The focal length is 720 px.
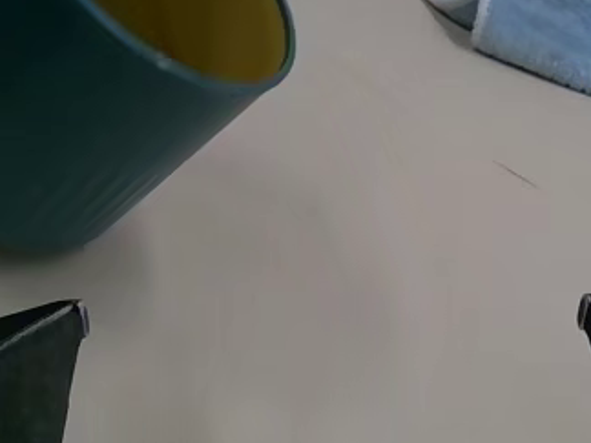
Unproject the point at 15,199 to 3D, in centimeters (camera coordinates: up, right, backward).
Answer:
(0.6, -7.5, -19.4)

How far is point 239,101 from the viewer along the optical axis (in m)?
0.177

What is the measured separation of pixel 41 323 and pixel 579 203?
343 mm

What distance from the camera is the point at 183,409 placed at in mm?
199

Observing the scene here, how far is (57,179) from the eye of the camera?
18.8 centimetres

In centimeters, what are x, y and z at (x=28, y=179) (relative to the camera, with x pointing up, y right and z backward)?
(1.1, -6.9, -18.8)

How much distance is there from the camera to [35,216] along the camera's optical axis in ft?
0.656

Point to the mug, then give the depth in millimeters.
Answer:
[90, 46], 154 millimeters

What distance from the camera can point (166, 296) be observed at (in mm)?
235

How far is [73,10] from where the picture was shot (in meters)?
0.149

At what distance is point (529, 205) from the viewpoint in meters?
0.361

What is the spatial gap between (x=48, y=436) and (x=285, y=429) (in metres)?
0.124

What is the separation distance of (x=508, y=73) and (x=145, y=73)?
0.427 meters

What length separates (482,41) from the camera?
21.76 inches
